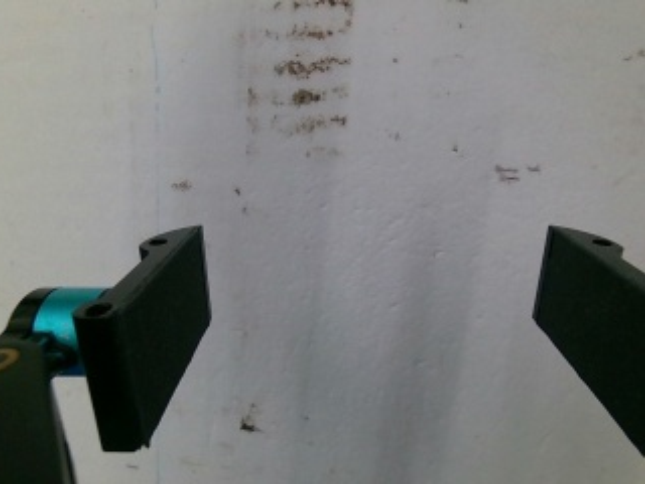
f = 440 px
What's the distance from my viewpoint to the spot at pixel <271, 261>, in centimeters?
About 17.6 cm
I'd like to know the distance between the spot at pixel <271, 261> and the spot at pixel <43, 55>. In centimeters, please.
About 12.7 cm
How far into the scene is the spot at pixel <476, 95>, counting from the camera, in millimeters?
About 160 mm
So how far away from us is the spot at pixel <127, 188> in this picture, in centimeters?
About 18.1 cm
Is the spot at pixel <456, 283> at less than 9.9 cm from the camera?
No
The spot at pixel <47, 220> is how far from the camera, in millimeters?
About 188 mm
